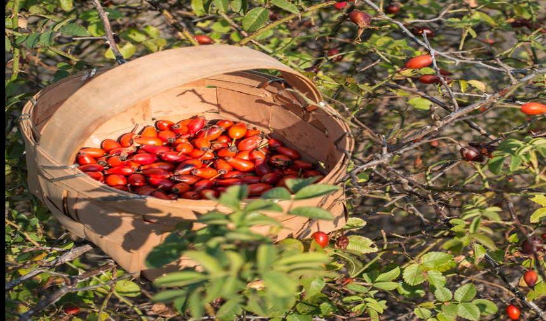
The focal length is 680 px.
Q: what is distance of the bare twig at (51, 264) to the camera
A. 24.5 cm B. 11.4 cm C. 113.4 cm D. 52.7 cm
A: D
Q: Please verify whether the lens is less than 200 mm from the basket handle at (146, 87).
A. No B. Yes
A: A
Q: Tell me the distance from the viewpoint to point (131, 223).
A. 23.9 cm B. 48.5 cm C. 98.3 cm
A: B
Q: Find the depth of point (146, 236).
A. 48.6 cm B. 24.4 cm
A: A
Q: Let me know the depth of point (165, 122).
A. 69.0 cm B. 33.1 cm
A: A
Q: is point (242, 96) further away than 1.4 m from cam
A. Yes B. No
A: B
